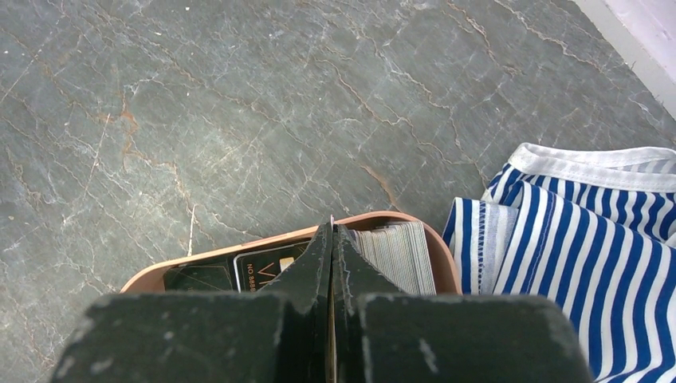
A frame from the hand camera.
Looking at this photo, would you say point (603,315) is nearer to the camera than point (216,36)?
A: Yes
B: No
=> A
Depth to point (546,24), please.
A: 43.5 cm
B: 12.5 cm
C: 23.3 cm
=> C
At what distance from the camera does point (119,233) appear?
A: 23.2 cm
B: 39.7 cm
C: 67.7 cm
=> A
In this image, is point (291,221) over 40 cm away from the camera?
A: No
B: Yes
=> A
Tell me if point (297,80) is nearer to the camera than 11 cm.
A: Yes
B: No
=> B
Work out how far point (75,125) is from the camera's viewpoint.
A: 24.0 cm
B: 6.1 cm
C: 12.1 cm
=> A
